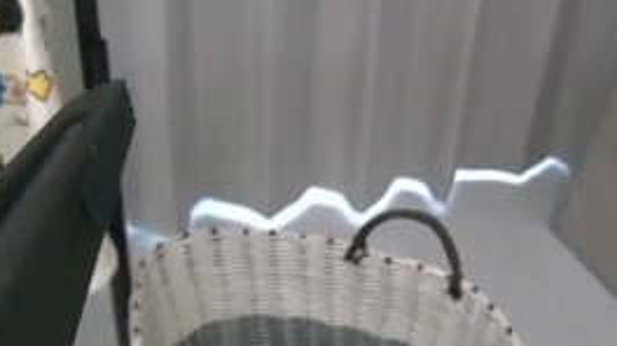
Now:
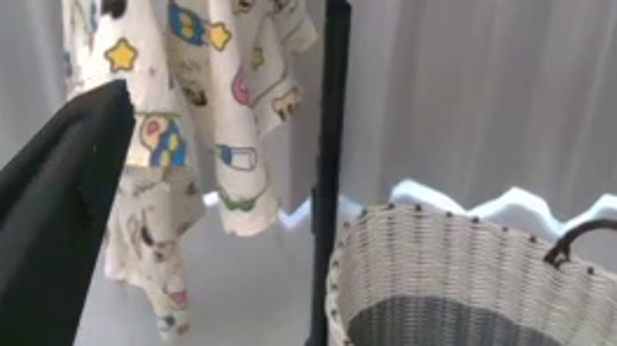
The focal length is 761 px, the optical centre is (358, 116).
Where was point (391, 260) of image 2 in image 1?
[195, 289]
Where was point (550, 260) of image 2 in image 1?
[350, 258]
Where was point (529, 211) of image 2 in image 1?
[329, 208]
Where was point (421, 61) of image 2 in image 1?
[198, 79]
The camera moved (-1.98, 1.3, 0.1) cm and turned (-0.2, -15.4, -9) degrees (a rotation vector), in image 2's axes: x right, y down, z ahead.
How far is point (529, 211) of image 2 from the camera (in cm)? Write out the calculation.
In image 1: (329, 208)
Lens distortion: small
With the camera's turn undone = (329, 208) rotated by (0.2, 15.4, 9) degrees = (521, 218)
Shift in x = 521 - 529 = -8 px, too small to triangulate
Estimated depth ≈ 169.6 cm
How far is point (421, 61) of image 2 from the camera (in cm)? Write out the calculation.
In image 1: (198, 79)
Lens distortion: small
With the camera's turn undone = (198, 79) rotated by (0.2, 15.4, 9) degrees = (412, 69)
Shift in x = 412 - 421 = -9 px, too small to triangulate
Estimated depth ≈ 147.2 cm
